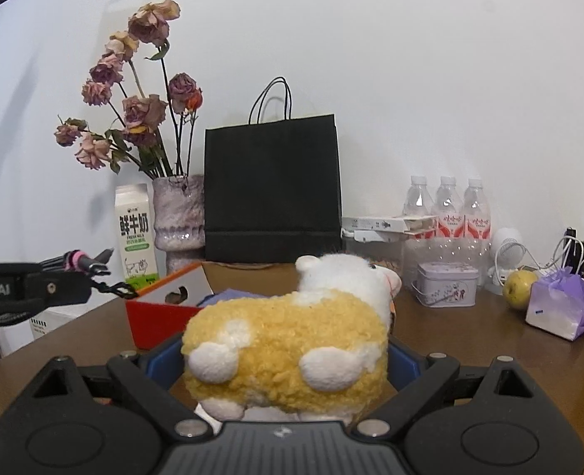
depth reading for the spot at pixel (393, 159) ... 59 centimeters.
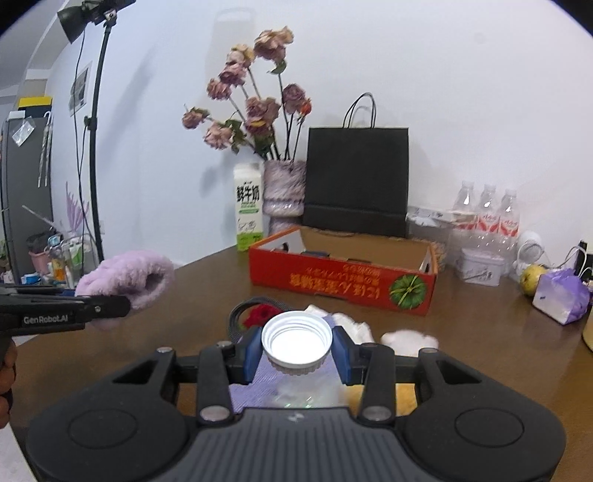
depth reading for the spot at pixel (129, 228) ... 121 centimeters.
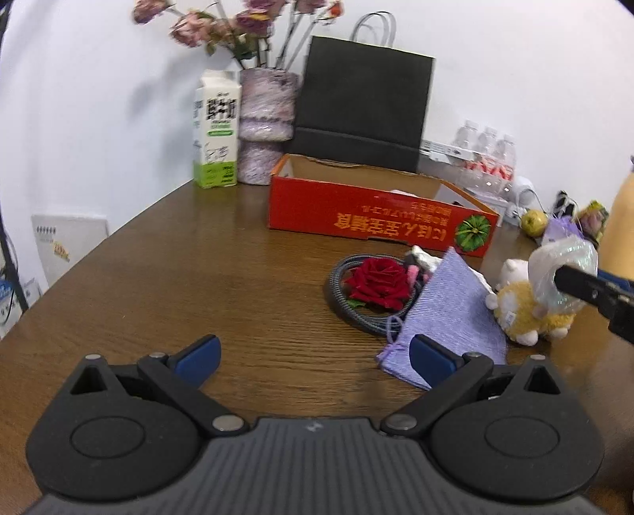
depth reading for the spot at pixel (167, 57) ... 53 centimeters.
